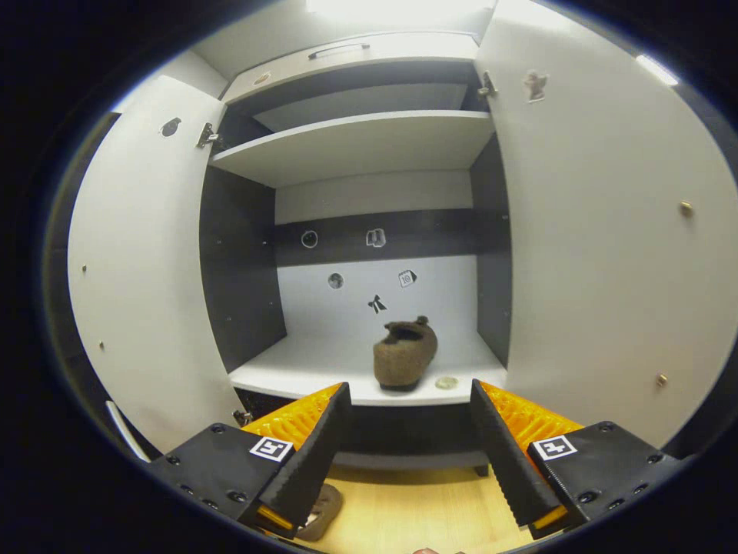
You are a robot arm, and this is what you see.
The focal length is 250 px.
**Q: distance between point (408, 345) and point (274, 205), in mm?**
Roughly 539 mm

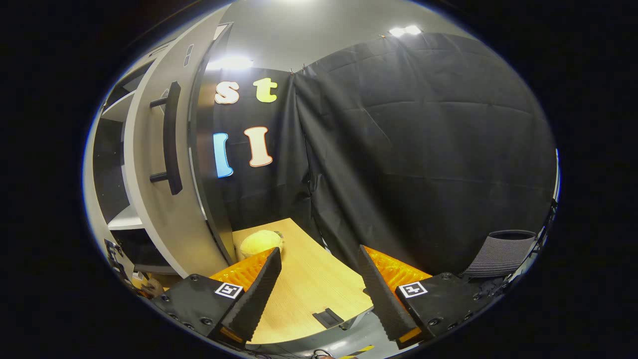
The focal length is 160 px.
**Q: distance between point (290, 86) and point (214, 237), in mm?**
Roughly 1243 mm

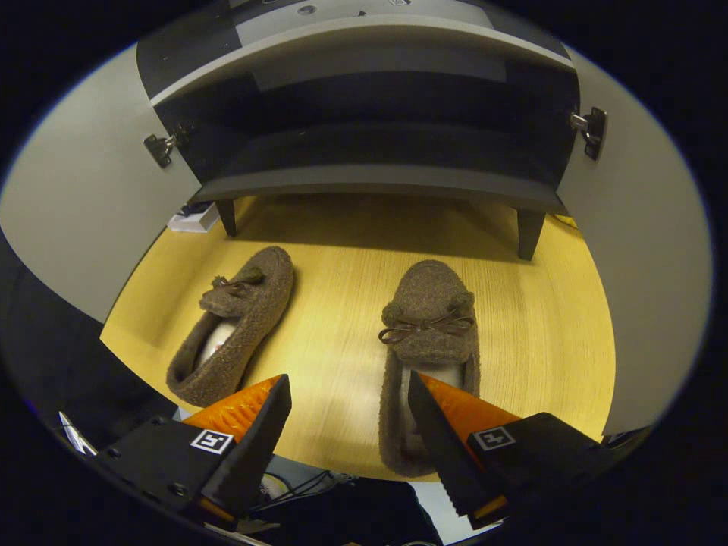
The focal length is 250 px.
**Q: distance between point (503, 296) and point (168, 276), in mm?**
Roughly 526 mm

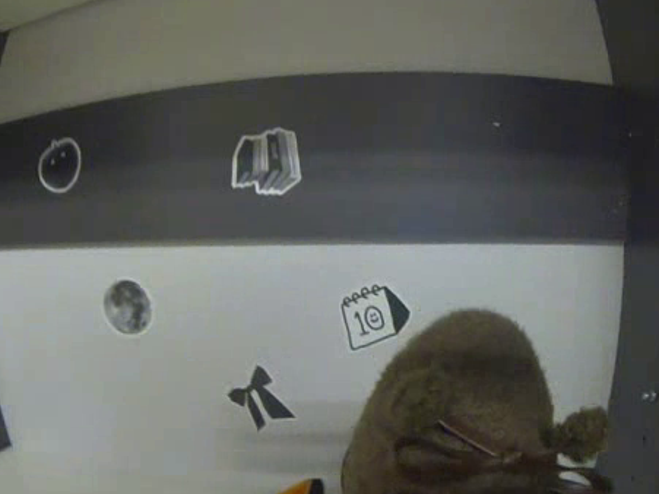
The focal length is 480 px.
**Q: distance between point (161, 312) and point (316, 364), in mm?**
Roughly 115 mm

